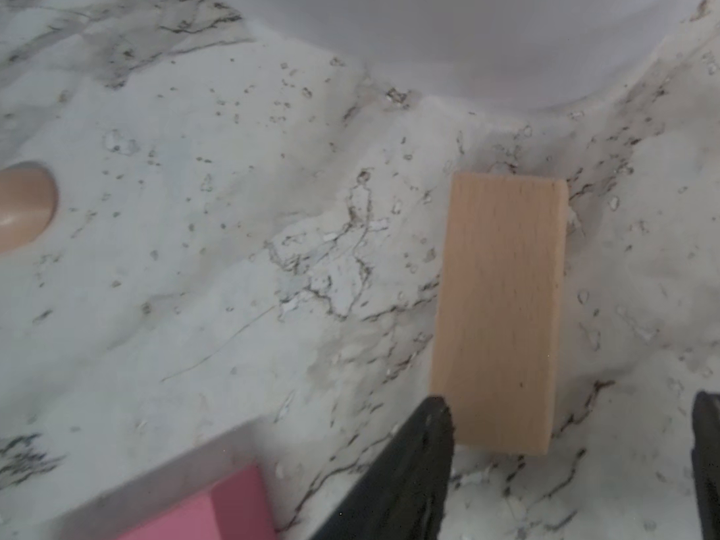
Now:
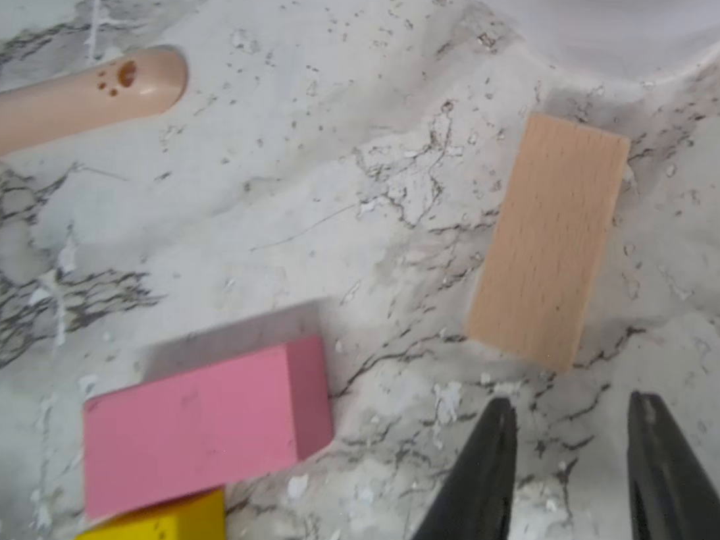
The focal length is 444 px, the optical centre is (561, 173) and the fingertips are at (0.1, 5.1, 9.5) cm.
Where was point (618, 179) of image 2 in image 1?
[561, 226]
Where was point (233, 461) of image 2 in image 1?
out of view
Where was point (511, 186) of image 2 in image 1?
[447, 255]
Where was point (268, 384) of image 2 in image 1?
out of view
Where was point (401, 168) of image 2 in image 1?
[322, 255]
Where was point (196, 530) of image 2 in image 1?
out of view
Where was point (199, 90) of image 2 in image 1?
[74, 207]
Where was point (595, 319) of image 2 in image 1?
[560, 383]
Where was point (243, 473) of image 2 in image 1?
out of view
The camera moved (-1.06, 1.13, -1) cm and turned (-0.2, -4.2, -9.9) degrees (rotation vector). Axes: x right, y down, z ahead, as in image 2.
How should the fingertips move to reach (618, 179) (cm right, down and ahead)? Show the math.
In image 1: (561, 226)
Lens distortion: small
With the camera's turn undone = (561, 226) rotated by (0.2, 4.2, 9.9) degrees = (584, 227)
Disparity in y = 227 - 179 = 48 px
Pixels from centre = 227 - 173 = 54 px
Depth = (focal length · move down - pixels from centre · move ahead) / disparity = (444 · 1.13 - 54 · (-1)) / 48 = (501.72 - (-54)) / 48 = 555.72 / 48 = 11.6 cm
Right of the camera = (x - centre x) · depth / focal length = (618 - 561) · 11.6 / 444 = 1.5 cm
Down from the camera = (y - centre y) · depth / focal length = (179 - 173) · 11.6 / 444 = 0.2 cm
From the fingertips = (right, down, depth) - fingertips = (1.5, 0.2, 11.6) - (0.1, 5.1, 9.5) = (1.4, -4.9, 2.1) cm
Would closing now pinch that exact spot? no
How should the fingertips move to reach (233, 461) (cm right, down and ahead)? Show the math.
In image 1: out of view, so can't triangulate
Depth by eye ≈ 11.3 cm
Right of the camera ≈ -8.4 cm
Down from the camera ≈ 6.9 cm
From the fingertips = (right, down, depth) - fingertips = (-8.4, 6.9, 11.3) - (0.1, 5.1, 9.5) = (-8.5, 1.8, 1.8) cm
Would closing now pinch that exact spot? no
